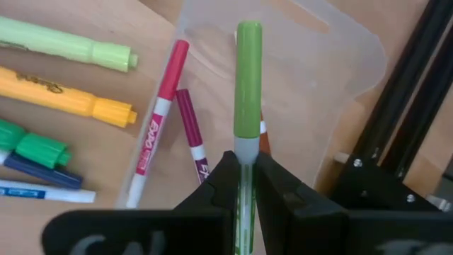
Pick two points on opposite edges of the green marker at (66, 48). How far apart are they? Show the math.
Real size ≈ 1.6 cm
Opposite edges: (64, 58), (70, 34)
Size in the image = √((70 - 64)² + (58 - 34)²) = 25 px
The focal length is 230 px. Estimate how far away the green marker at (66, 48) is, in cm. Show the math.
Depth = focal length × real size / size in the image = 230 × 1.6 / 25 = 14.7 cm
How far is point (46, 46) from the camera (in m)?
0.14
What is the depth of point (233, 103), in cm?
20.7
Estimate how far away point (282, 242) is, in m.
0.07
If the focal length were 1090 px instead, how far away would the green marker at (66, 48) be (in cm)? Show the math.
Depth = focal length × real size / size in the image = 1090 × 1.6 / 25 = 69.8 cm
